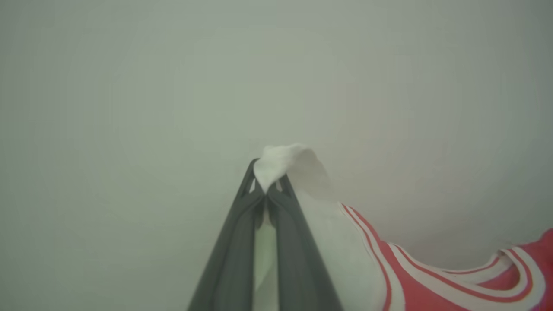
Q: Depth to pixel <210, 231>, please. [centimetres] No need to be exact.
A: approx. 27 centimeters
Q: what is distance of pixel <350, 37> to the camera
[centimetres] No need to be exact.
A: approx. 24 centimeters
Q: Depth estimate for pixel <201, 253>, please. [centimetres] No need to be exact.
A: approx. 27 centimeters
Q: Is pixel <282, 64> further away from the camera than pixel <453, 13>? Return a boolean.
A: false
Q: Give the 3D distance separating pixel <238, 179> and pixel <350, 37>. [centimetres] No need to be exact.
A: approx. 21 centimeters
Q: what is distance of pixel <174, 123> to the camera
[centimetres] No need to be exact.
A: approx. 24 centimeters
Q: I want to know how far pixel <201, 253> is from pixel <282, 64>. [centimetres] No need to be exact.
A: approx. 26 centimeters
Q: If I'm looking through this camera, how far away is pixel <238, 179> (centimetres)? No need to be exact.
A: approx. 26 centimeters
